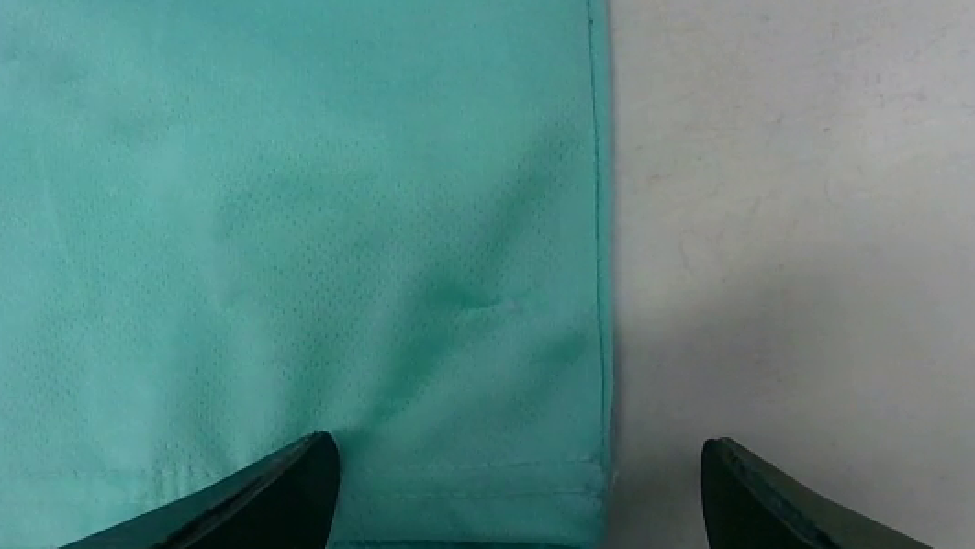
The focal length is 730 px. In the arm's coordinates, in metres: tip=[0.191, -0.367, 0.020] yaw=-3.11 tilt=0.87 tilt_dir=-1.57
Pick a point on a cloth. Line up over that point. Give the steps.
Cloth: pixel (285, 184)
Where the gripper would land: (521, 449)
Gap right in the picture ~ -0.049 m
Gap up in the picture ~ 0.056 m
Picture right, in the arm's axes = (cos(yaw), sin(yaw)) = (cos(-3.11), sin(-3.11)) = (-1.000, -0.032)
Picture up, in the arm's axes = (-sin(yaw), cos(yaw)) = (0.032, -1.000)
Move = gap right * picture right + gap up * picture up = -0.049 * (-1.000, -0.032) + 0.056 * (0.032, -1.000) = (0.051, -0.054) m
Target = tip + move = (0.191, -0.367) + (0.051, -0.054) = (0.242, -0.421) m
Distance to move = sqrt(0.051**2 + (-0.054)**2) = 0.074 m
Lined up before the move (within 0.02 m)? 0.074 >= 0.02, so no
